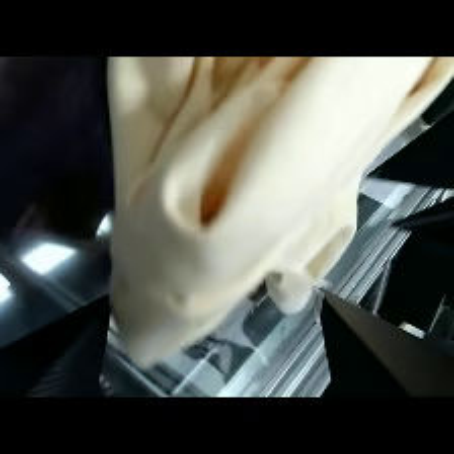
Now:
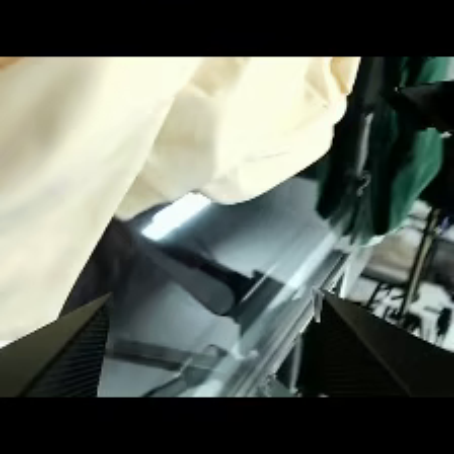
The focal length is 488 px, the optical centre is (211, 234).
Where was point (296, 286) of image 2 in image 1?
[394, 205]
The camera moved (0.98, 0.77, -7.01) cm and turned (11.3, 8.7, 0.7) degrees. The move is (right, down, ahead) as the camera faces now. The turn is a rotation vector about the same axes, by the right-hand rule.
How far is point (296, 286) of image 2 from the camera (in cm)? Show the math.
Same point in image 1: (394, 205)
Lens distortion: small
With the camera's turn undone = (394, 205) rotated by (-11.3, -8.7, -0.7) degrees = (314, 299)
Disparity in x = 314 − 296 = 18 px
Pixels from centre = 314 − 211 = 103 px
Depth = (focal length × move right − pixels from centre × move ahead) / disparity = (488 × 0.98 − 103 × (-7.01)) / 18 = (478.24 − (-722.03)) / 18 = 1200.27 / 18 = 66.7 cm
